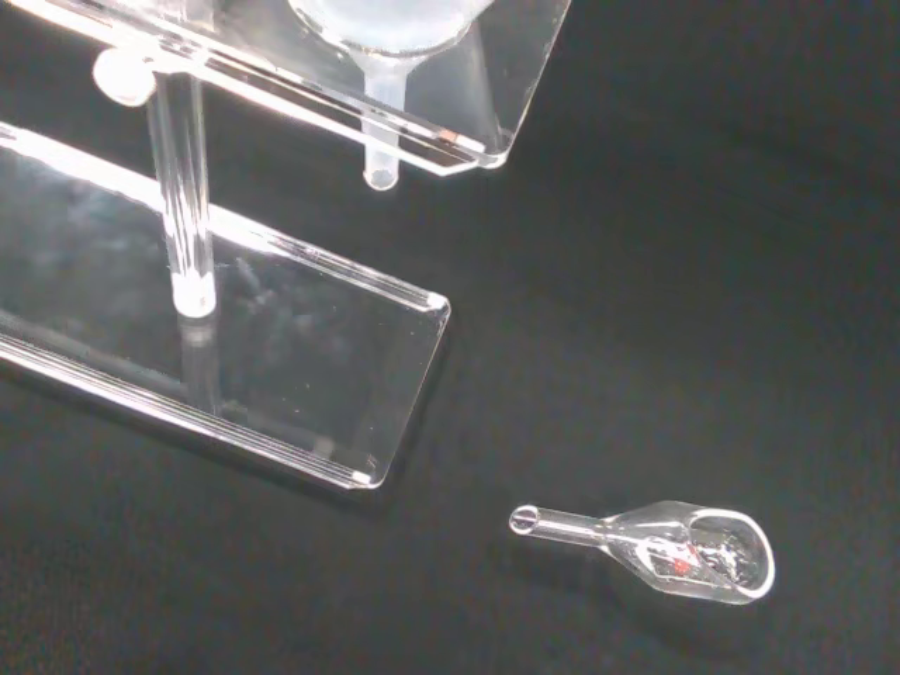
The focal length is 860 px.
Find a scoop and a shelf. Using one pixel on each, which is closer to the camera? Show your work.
Scoop: at (675, 550), depth ≈ 34.3 cm
Shelf: at (471, 120), depth ≈ 19.2 cm
Depths: 19.2 < 34.3
Answer: shelf
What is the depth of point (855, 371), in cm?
42.2
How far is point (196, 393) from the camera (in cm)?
34.5
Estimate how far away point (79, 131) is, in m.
0.393
